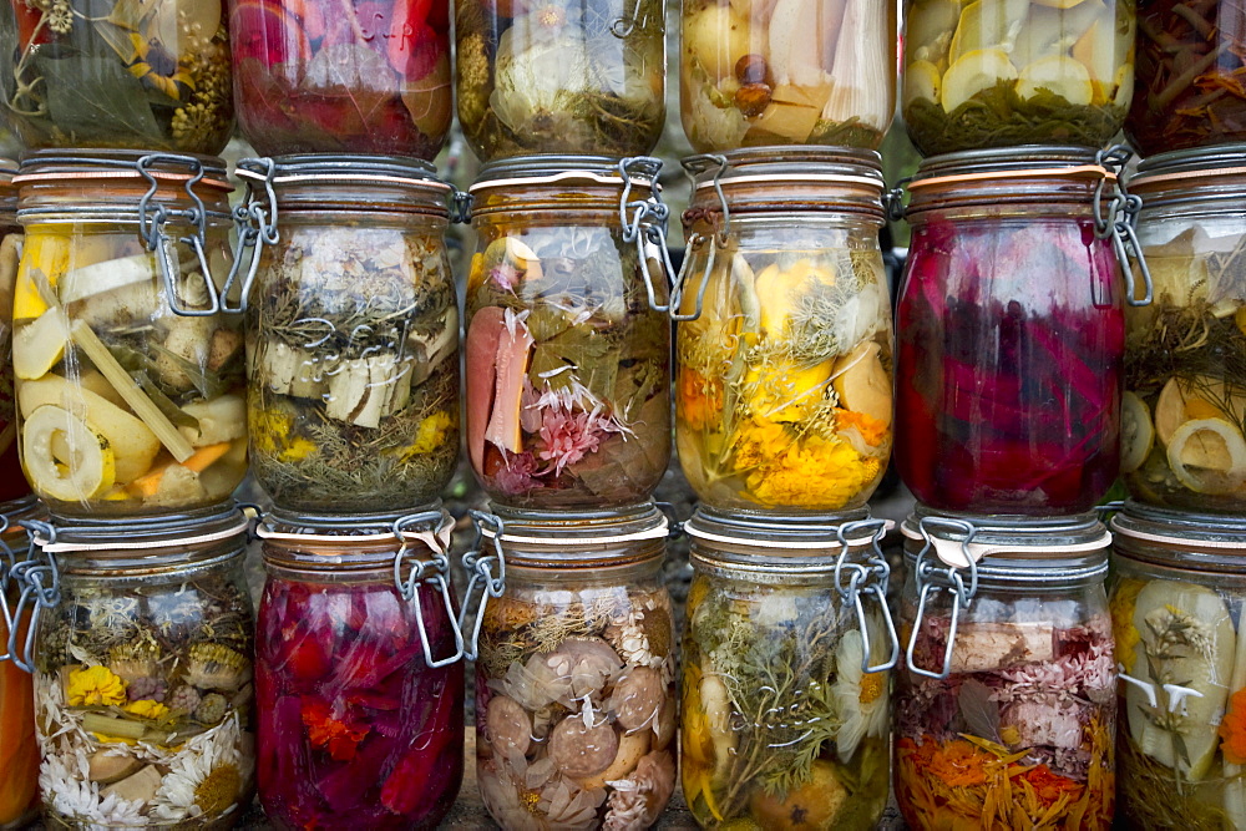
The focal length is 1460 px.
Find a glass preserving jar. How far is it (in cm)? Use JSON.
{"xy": [1011, 333], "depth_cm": 67.9}
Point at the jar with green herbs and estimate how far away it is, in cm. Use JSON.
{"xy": [127, 335], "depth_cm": 70.0}
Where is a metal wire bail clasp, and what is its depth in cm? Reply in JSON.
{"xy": [161, 238], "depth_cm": 70.3}
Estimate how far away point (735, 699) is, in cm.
69.9
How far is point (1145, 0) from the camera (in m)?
0.711
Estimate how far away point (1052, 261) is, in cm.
68.3
